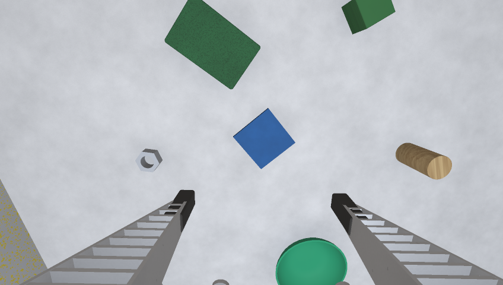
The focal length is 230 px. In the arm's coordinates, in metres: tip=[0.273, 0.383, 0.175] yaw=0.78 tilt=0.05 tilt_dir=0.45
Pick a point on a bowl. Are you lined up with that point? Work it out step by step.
Bowl: at (311, 263)
Spot straight below the gripper: (248, 128)
Offset right in the picture ~ 0.127 m
Offset up in the picture ~ -0.264 m
Picture right, in the arm's axes = (cos(yaw), sin(yaw)) = (cos(0.78), sin(0.78)) = (0.711, 0.703)
Picture up, in the arm's axes = (-sin(yaw), cos(yaw)) = (-0.703, 0.711)
Move = offset right * picture right + offset up * picture up = 0.127 * (0.711, 0.703) + (-0.264) * (-0.703, 0.711) = (0.276, -0.098) m
Target = tip + move = (0.273, 0.383) + (0.276, -0.098) = (0.549, 0.285) m
Distance to move = sqrt(0.276**2 + (-0.098)**2) = 0.293 m
Lined up (within 0.02 m)? 0.293 >= 0.02, so no
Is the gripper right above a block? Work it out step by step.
Block: at (366, 13)
Spot straight below the gripper: (248, 128)
Offset right in the picture ~ 0.148 m
Offset up in the picture ~ 0.161 m
Picture right, in the arm's axes = (cos(yaw), sin(yaw)) = (cos(0.78), sin(0.78)) = (0.711, 0.703)
Picture up, in the arm's axes = (-sin(yaw), cos(yaw)) = (-0.703, 0.711)
Move = offset right * picture right + offset up * picture up = 0.148 * (0.711, 0.703) + 0.161 * (-0.703, 0.711) = (-0.008, 0.219) m
Target = tip + move = (0.273, 0.383) + (-0.008, 0.219) = (0.265, 0.602) m
Distance to move = sqrt((-0.008)**2 + 0.219**2) = 0.219 m
Lined up (within 0.02 m)? 0.219 >= 0.02, so no
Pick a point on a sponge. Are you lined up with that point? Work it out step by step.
Sponge: at (212, 43)
Spot straight below the gripper: (248, 128)
Offset right in the picture ~ -0.053 m
Offset up in the picture ~ 0.120 m
Picture right, in the arm's axes = (cos(yaw), sin(yaw)) = (cos(0.78), sin(0.78)) = (0.711, 0.703)
Picture up, in the arm's axes = (-sin(yaw), cos(yaw)) = (-0.703, 0.711)
Move = offset right * picture right + offset up * picture up = -0.053 * (0.711, 0.703) + 0.120 * (-0.703, 0.711) = (-0.122, 0.048) m
Target = tip + move = (0.273, 0.383) + (-0.122, 0.048) = (0.151, 0.431) m
Distance to move = sqrt((-0.122)**2 + 0.048**2) = 0.131 m
Lined up (within 0.02 m)? 0.131 >= 0.02, so no
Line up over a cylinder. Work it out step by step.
Cylinder: at (424, 160)
Spot straight below the gripper: (248, 128)
Offset right in the picture ~ 0.255 m
Offset up in the picture ~ -0.034 m
Picture right, in the arm's axes = (cos(yaw), sin(yaw)) = (cos(0.78), sin(0.78)) = (0.711, 0.703)
Picture up, in the arm's axes = (-sin(yaw), cos(yaw)) = (-0.703, 0.711)
Move = offset right * picture right + offset up * picture up = 0.255 * (0.711, 0.703) + (-0.034) * (-0.703, 0.711) = (0.205, 0.155) m
Target = tip + move = (0.273, 0.383) + (0.205, 0.155) = (0.478, 0.538) m
Distance to move = sqrt(0.205**2 + 0.155**2) = 0.257 m
Lined up before the move (within 0.02 m)? 0.257 >= 0.02, so no
